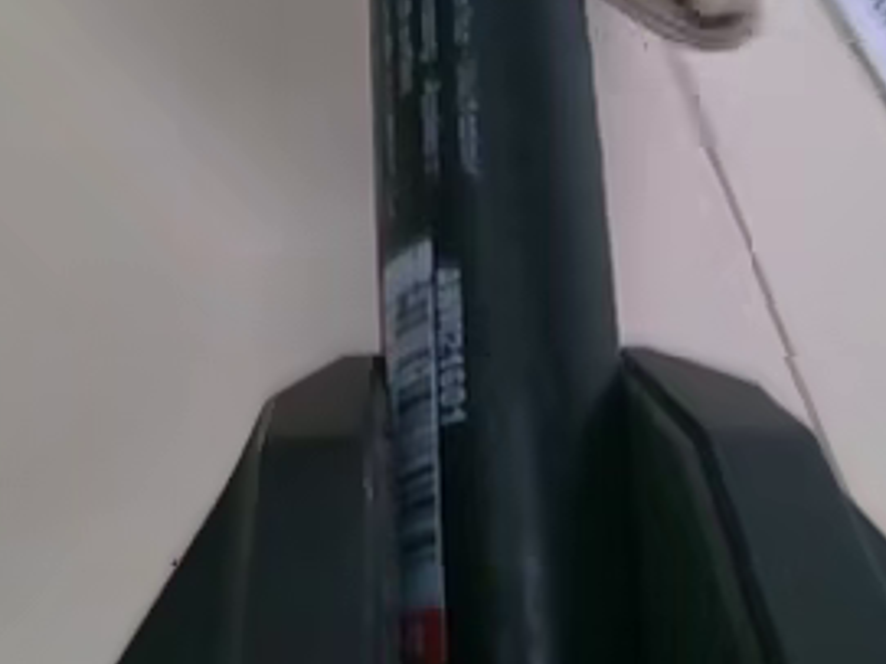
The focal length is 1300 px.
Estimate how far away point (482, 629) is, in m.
0.082
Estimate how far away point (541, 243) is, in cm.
9.3
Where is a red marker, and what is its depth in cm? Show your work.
Position in the image: (482, 207)
Edges: (378, 190), (600, 176)
Size in pixels = sqrt((600 - 378)**2 + (190 - 176)**2) = 222 px
Physical size ~ 1.7 cm
Depth = focal length * physical size / size in pixels = 1300 * 1.7 / 222 = 10.0 cm
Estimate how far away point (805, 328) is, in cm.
27.6
